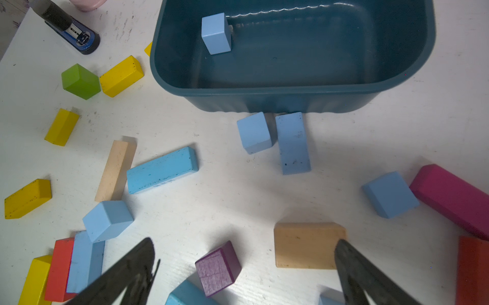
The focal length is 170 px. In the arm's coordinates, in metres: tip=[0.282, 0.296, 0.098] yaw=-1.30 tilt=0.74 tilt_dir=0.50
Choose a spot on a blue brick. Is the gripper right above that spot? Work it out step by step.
Blue brick: pixel (160, 170)
Spot straight below the gripper: (263, 226)
Gap right in the image ≈ -0.119 m
Gap up in the image ≈ 0.054 m
Image right, in the arm's axes = (cos(yaw), sin(yaw)) = (cos(-1.30), sin(-1.30)) = (0.267, -0.964)
Image up, in the arm's axes = (-sin(yaw), cos(yaw)) = (0.964, 0.267)
Move = gap right * image right + gap up * image up = -0.119 * (0.267, -0.964) + 0.054 * (0.964, 0.267) = (0.020, 0.129) m
New position = tip + move = (0.282, 0.296) + (0.020, 0.129) = (0.302, 0.425) m
Length of the move = sqrt(0.020^2 + 0.129^2) = 0.131 m
Lined up (within 0.02 m)? 0.131 >= 0.02, so no
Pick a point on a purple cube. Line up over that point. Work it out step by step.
Purple cube: pixel (218, 267)
Spot straight below the gripper: (263, 226)
Gap right in the image ≈ -0.038 m
Gap up in the image ≈ -0.031 m
Image right, in the arm's axes = (cos(yaw), sin(yaw)) = (cos(-1.30), sin(-1.30)) = (0.267, -0.964)
Image up, in the arm's axes = (-sin(yaw), cos(yaw)) = (0.964, 0.267)
Move = gap right * image right + gap up * image up = -0.038 * (0.267, -0.964) + (-0.031) * (0.964, 0.267) = (-0.040, 0.028) m
New position = tip + move = (0.282, 0.296) + (-0.040, 0.028) = (0.242, 0.324) m
Length of the move = sqrt((-0.040)^2 + 0.028^2) = 0.049 m
Lined up before moving (within 0.02 m)? 0.049 >= 0.02, so no
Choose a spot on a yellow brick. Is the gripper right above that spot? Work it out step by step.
Yellow brick: pixel (126, 73)
Spot straight below the gripper: (263, 226)
Gap right in the image ≈ -0.194 m
Gap up in the image ≈ 0.188 m
Image right, in the arm's axes = (cos(yaw), sin(yaw)) = (cos(-1.30), sin(-1.30)) = (0.267, -0.964)
Image up, in the arm's axes = (-sin(yaw), cos(yaw)) = (0.964, 0.267)
Move = gap right * image right + gap up * image up = -0.194 * (0.267, -0.964) + 0.188 * (0.964, 0.267) = (0.129, 0.237) m
New position = tip + move = (0.282, 0.296) + (0.129, 0.237) = (0.411, 0.533) m
Length of the move = sqrt(0.129^2 + 0.237^2) = 0.270 m
Lined up (within 0.02 m)? 0.270 >= 0.02, so no
